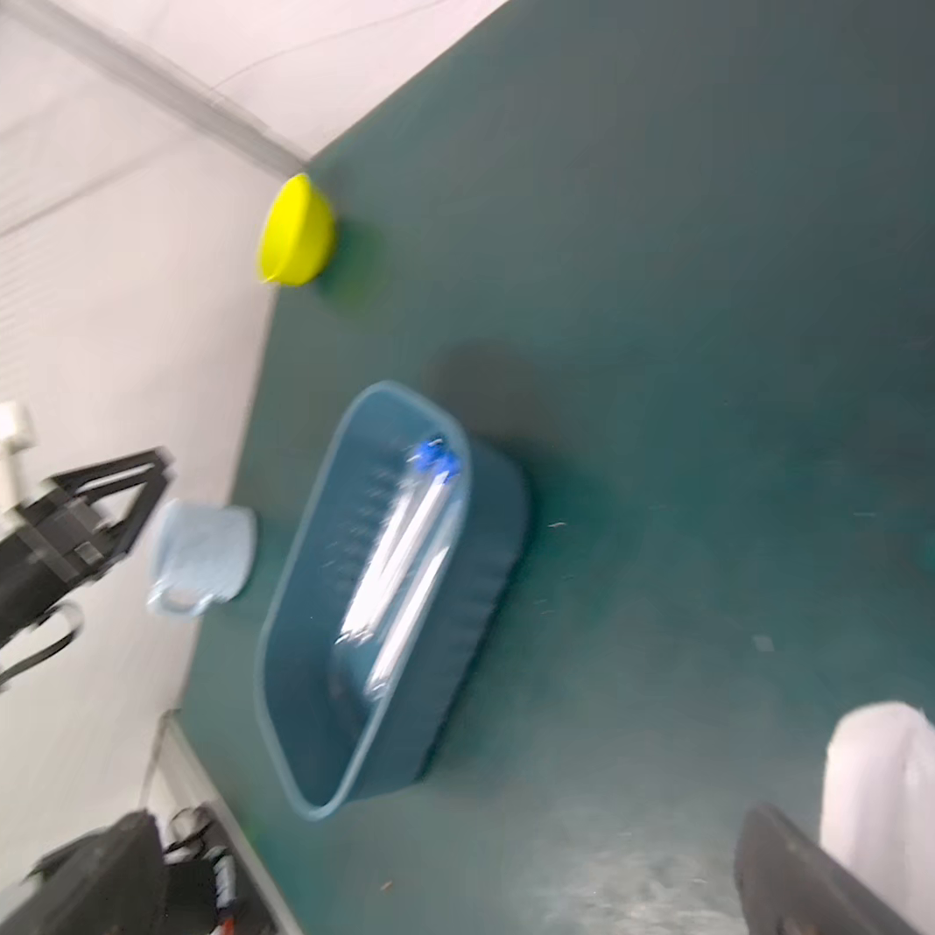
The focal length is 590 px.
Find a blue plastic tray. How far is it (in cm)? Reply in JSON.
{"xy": [312, 734], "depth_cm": 42.7}
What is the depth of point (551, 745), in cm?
30.7
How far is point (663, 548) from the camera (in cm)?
28.4
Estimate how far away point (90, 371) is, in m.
0.707
